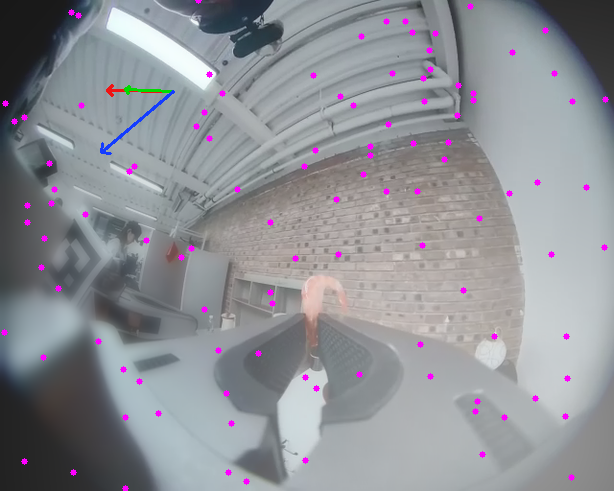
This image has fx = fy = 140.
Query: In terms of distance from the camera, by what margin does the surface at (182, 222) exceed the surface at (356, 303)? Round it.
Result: 2.7 metres.
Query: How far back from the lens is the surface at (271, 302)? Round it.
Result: 1.2 metres.
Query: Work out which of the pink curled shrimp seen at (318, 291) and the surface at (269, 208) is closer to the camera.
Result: The pink curled shrimp seen at (318, 291).
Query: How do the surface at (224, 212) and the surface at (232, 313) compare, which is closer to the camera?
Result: The surface at (232, 313).
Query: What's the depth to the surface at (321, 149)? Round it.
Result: 1.2 metres.
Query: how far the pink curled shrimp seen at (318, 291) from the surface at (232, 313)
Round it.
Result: 1.5 metres.
